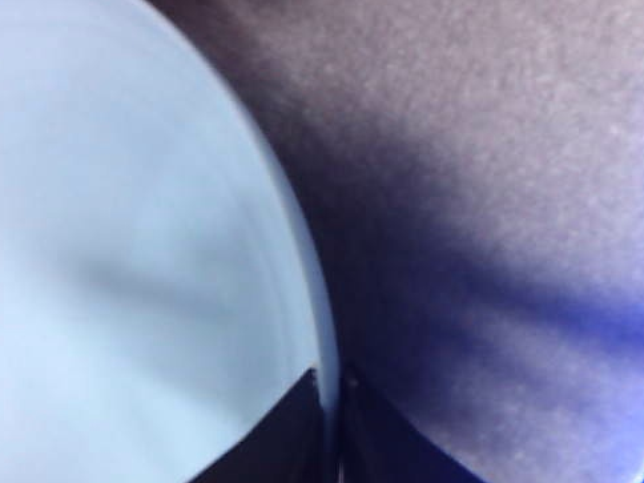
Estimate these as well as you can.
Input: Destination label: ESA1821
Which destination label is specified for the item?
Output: The specified destination label is ESA1821.
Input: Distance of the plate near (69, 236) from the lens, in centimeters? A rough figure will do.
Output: Estimated at 17 centimetres.
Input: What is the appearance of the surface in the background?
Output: The surface is greyish and finely speckled, with dark shadow across part of it.
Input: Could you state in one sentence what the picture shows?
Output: The picture shows a blurry close-up of a pale, round-edged object beside a speckled, shadowed surface, with dark tips at the bottom edge.
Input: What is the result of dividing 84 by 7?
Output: The result of dividing 84 by 7 is 12.
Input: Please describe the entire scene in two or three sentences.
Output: A pale bluish-white object with a smooth, curved rim fills the left side of this blurry close-up. To its right is a speckled greyish surface with a dark shadow and a patch of vivid blue. Dark tips, likely belonging to the gripper, are visible at the bottom edge.
